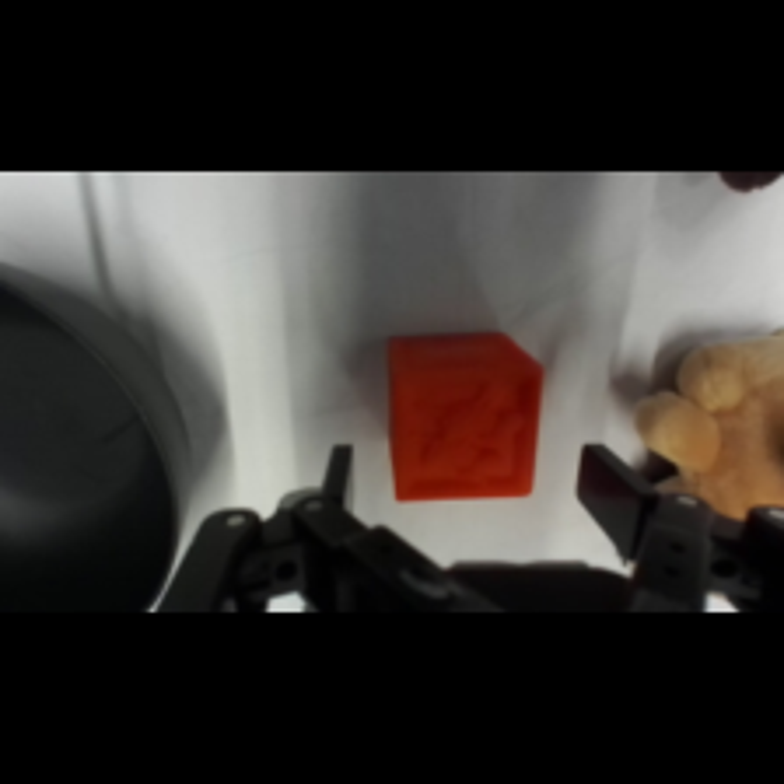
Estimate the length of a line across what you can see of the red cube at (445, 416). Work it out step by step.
Physical span ≈ 5.5 cm
Opposite edges: (390, 416), (537, 416)
Span in pixels = 537 − 390 = 147 px
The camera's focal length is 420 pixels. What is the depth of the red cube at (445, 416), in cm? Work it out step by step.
Distance = focal length × physical span / span in pixels = 420 × 5.5 / 147 = 15.7 cm
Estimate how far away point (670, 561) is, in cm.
8.0
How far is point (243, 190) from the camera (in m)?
0.177
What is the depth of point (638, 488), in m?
0.117
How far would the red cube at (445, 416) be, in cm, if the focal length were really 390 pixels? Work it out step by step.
Distance = focal length × physical span / span in pixels = 390 × 5.5 / 147 = 14.6 cm
